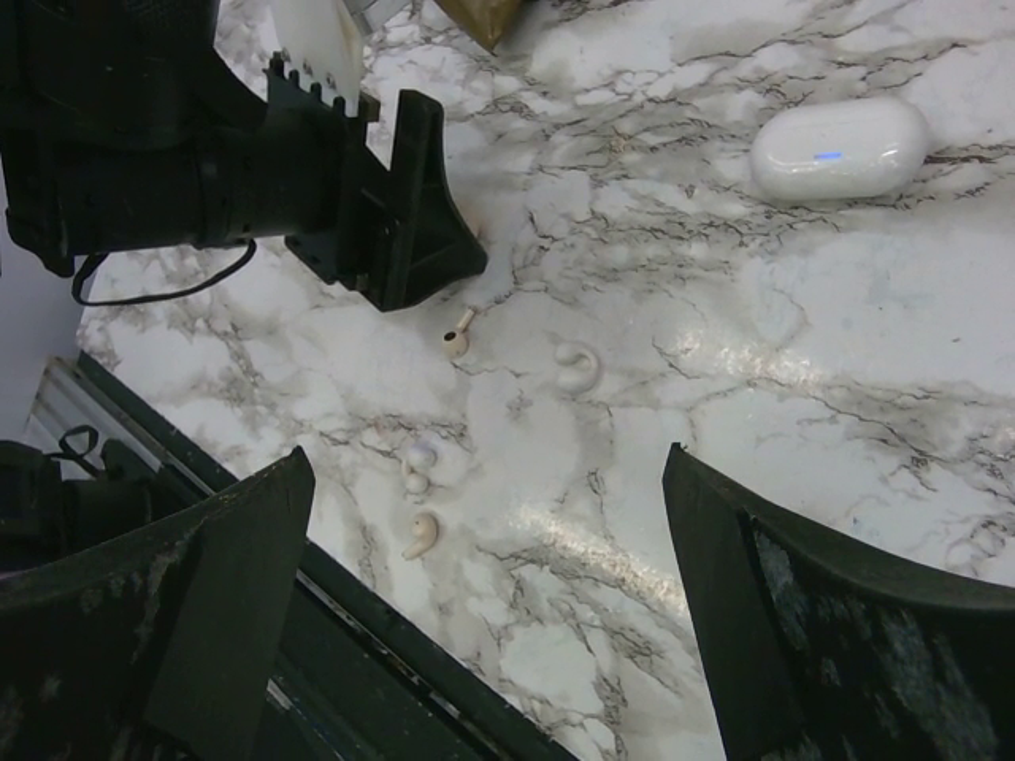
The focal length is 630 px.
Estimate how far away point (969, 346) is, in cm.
23.6
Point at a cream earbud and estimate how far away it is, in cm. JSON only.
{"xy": [424, 527], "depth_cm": 35.4}
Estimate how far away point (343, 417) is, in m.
0.418
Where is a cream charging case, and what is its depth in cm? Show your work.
Location: (854, 149)
Opposite edges: (835, 104), (846, 197)
Apparent span = √((846 − 835)² + (197 − 104)²) = 94 px
True span ≈ 3.9 cm
Distance from the camera = focal length × true span / apparent span = 630 × 3.9 / 94 = 26.1 cm
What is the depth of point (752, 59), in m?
0.300
